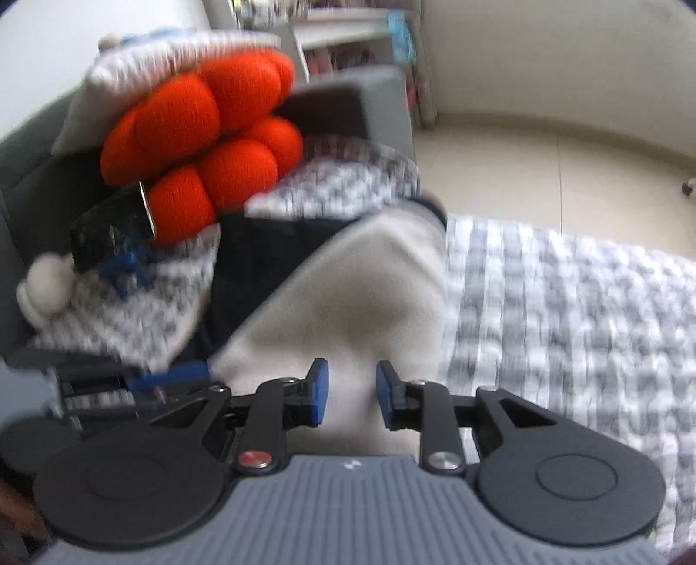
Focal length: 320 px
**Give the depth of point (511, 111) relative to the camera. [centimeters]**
151 cm

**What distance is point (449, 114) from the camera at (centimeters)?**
173 cm

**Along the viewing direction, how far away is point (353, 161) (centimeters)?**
52 cm

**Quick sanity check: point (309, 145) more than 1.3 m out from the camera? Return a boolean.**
False

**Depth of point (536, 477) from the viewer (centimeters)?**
5 cm

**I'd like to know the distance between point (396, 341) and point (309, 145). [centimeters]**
50 cm

